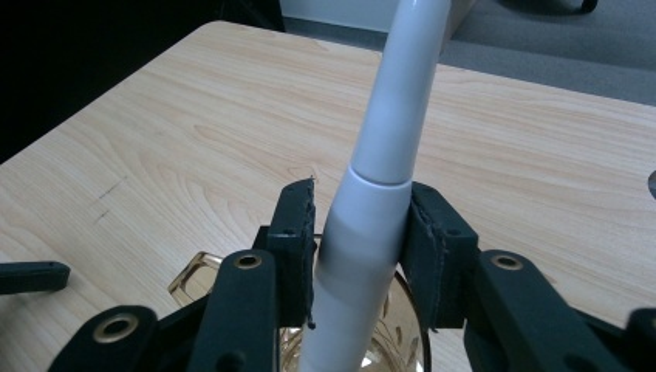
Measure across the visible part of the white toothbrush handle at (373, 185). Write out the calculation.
Actual size ≈ 1.7 cm
Endpoints: (343, 176), (410, 196)
Apparent size = √((410 − 343)² + (196 − 176)²) = 70 px
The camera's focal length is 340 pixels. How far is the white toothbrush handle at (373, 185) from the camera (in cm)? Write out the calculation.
Depth = focal length × actual size / apparent size = 340 × 1.7 / 70 = 8.3 cm
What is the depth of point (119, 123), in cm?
36.1
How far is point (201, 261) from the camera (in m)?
0.241
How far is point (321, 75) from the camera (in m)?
0.361
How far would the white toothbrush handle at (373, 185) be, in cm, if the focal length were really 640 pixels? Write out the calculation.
Depth = focal length × actual size / apparent size = 640 × 1.7 / 70 = 15.5 cm
